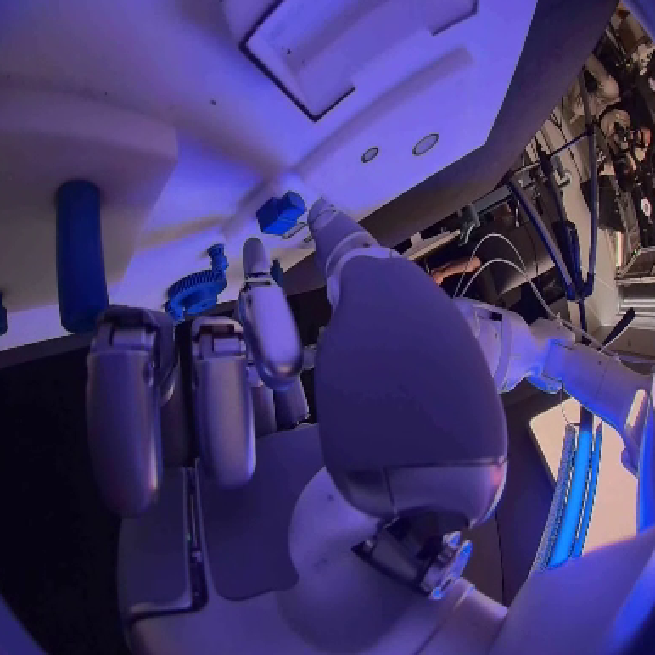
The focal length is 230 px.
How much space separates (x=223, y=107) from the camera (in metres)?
0.063

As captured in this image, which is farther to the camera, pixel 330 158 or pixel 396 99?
pixel 330 158

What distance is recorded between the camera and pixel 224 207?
0.122 meters

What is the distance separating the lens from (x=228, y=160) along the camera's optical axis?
8.9cm

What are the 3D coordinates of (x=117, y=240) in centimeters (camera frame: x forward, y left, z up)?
(8.3, 10.8, 3.3)

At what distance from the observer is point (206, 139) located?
0.072 meters

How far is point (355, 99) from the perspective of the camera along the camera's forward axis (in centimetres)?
8.7

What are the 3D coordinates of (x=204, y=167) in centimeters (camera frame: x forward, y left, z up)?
(8.5, 5.7, 5.9)

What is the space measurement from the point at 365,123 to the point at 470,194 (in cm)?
44.1

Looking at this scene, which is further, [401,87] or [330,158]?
[330,158]

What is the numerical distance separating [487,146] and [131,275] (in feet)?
1.226

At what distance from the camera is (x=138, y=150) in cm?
5.3

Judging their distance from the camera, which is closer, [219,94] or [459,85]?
[219,94]

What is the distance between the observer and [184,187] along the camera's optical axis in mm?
88

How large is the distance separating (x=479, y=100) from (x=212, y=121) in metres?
0.176

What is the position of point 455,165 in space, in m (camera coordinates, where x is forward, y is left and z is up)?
(0.221, -0.157, 0.150)

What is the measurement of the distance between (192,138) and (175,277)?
0.130m

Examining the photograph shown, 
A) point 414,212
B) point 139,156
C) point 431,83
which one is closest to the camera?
point 139,156

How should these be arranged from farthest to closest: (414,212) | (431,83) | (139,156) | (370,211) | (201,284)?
(414,212), (370,211), (201,284), (431,83), (139,156)

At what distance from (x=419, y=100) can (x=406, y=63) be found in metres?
0.023

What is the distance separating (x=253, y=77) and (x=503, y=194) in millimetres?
1262

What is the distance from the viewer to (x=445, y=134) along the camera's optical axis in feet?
0.453

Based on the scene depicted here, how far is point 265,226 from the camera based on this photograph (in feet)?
0.420
